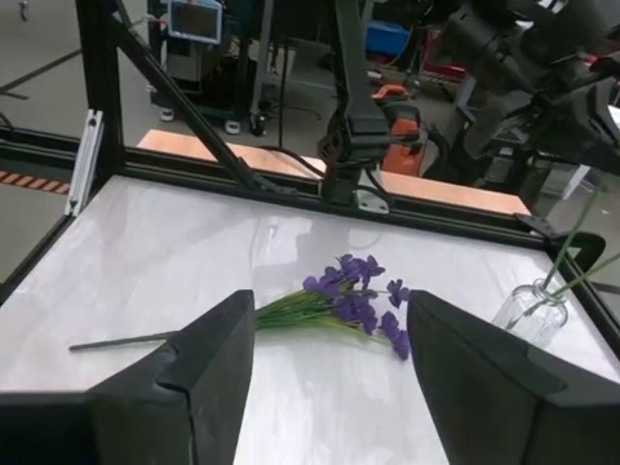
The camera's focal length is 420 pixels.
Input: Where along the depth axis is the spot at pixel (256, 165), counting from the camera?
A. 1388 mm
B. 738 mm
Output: B
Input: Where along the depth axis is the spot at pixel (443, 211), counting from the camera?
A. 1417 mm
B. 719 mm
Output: B
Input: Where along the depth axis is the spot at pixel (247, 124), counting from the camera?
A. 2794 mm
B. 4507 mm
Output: A
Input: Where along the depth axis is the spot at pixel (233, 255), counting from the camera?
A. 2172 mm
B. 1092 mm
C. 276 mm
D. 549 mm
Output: D
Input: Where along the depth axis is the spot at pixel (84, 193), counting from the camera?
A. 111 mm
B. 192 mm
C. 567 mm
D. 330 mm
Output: C
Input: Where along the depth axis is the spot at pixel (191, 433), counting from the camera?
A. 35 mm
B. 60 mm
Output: B
